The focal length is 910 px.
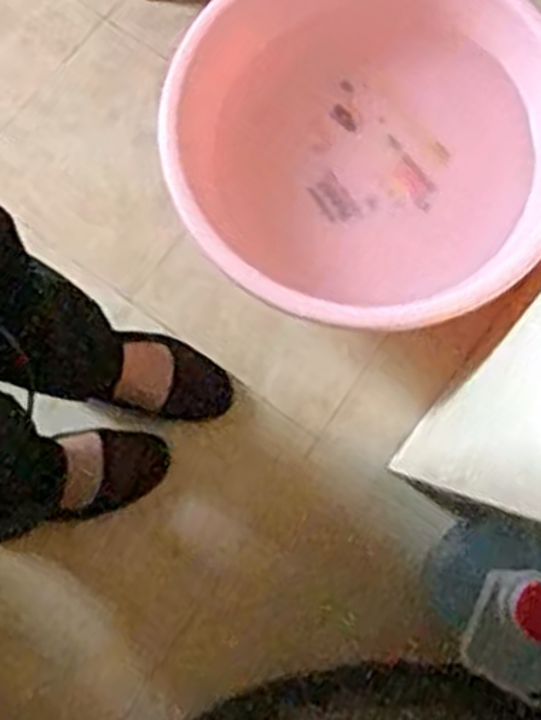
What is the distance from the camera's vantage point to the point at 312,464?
3.756 ft

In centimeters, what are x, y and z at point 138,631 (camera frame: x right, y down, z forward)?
(-14.4, 29.6, 112.9)

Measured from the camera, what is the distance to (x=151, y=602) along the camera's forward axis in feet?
3.72

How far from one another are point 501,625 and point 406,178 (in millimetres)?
571

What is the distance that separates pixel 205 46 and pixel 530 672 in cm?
83.7

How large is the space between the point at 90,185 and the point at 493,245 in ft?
1.77

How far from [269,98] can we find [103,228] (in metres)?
0.28

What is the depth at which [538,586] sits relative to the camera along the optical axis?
0.80m

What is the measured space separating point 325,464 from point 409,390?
13.5 centimetres

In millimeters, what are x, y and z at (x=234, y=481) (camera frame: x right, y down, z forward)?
(-41, 140, 1160)

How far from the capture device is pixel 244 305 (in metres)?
1.21

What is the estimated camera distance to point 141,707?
3.586 feet

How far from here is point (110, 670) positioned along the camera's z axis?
111.1cm

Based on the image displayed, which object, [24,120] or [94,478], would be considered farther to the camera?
[24,120]

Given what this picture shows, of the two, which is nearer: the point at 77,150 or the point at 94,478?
the point at 94,478

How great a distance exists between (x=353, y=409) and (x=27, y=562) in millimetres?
415

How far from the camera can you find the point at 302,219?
1177 millimetres

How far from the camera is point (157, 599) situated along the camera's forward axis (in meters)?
1.13

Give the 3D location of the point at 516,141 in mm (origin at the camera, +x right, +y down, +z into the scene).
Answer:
(314, -277, 1117)

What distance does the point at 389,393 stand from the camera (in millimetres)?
1147
